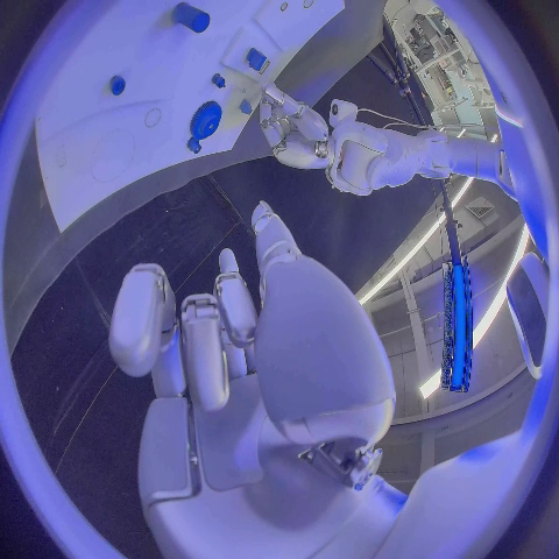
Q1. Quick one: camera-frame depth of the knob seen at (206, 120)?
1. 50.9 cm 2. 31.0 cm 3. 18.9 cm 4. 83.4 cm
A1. 3

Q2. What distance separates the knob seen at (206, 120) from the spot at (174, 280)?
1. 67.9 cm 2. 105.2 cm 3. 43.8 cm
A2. 1

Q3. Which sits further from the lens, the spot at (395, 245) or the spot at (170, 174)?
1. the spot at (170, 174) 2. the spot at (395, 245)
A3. 2

